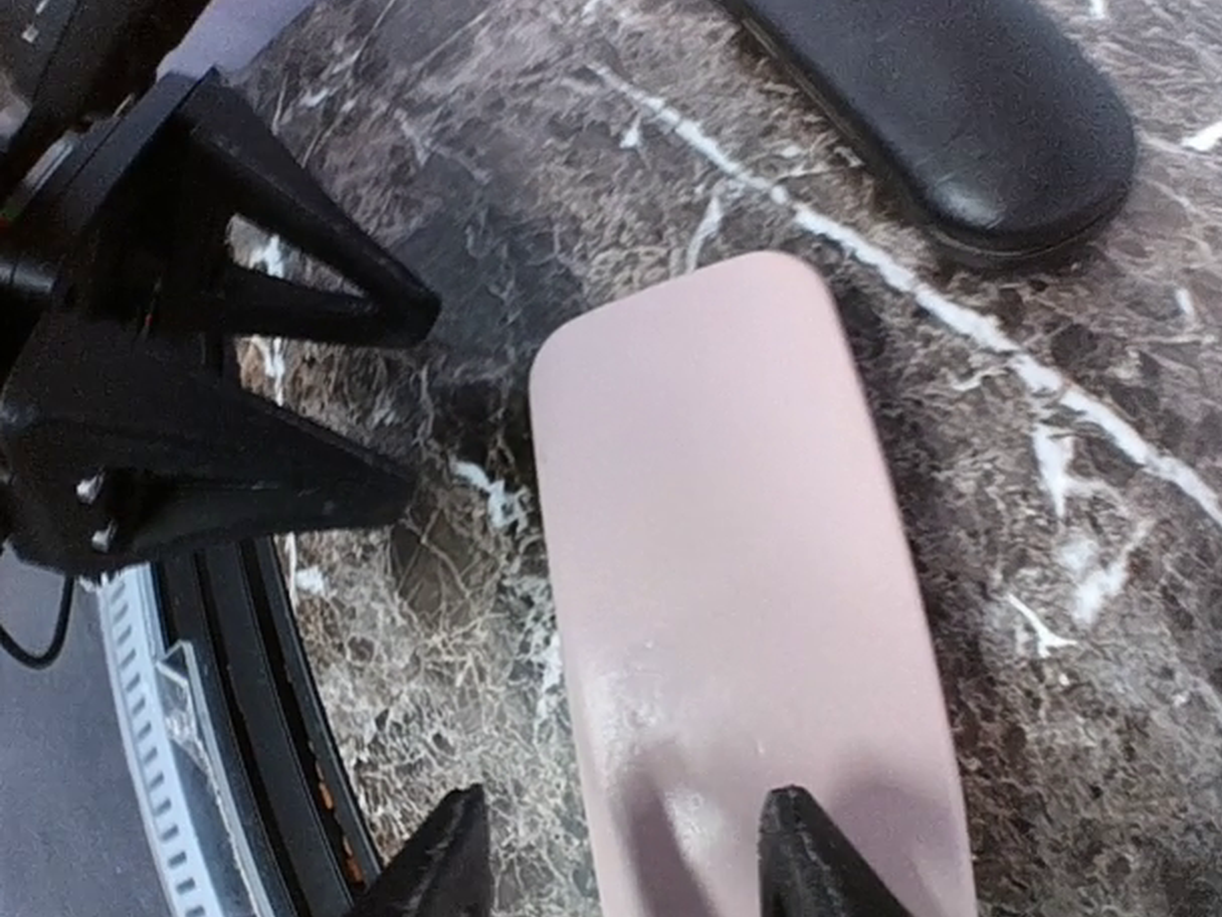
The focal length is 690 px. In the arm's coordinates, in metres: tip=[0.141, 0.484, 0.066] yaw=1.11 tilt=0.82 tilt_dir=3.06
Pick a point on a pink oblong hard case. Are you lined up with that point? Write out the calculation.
Pink oblong hard case: pixel (748, 656)
Spot straight below the gripper: (674, 797)
Error right in the picture: about 0.014 m
Error up in the picture: about 0.026 m
Picture right, in the arm's axes = (cos(yaw), sin(yaw)) = (cos(1.11), sin(1.11)) = (0.445, 0.896)
Picture up, in the arm's axes = (-sin(yaw), cos(yaw)) = (-0.896, 0.445)
Move = error right * picture right + error up * picture up = 0.014 * (0.445, 0.896) + 0.026 * (-0.896, 0.445) = (-0.017, 0.024) m
Target = tip + move = (0.141, 0.484) + (-0.017, 0.024) = (0.124, 0.508) m
Distance to move = sqrt((-0.017)^2 + 0.024^2) = 0.029 m
Lined up (within 0.02 m)? 0.029 >= 0.02, so no
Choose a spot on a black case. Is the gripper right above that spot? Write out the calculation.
Black case: pixel (957, 89)
Spot straight below the gripper: (674, 797)
Error right in the picture: about 0.071 m
Error up in the picture: about 0.137 m
Picture right, in the arm's axes = (cos(yaw), sin(yaw)) = (cos(1.11), sin(1.11)) = (0.445, 0.896)
Picture up, in the arm's axes = (-sin(yaw), cos(yaw)) = (-0.896, 0.445)
Move = error right * picture right + error up * picture up = 0.071 * (0.445, 0.896) + 0.137 * (-0.896, 0.445) = (-0.091, 0.125) m
Target = tip + move = (0.141, 0.484) + (-0.091, 0.125) = (0.050, 0.609) m
Distance to move = sqrt((-0.091)^2 + 0.125^2) = 0.155 m
Lined up (within 0.02 m)? 0.155 >= 0.02, so no
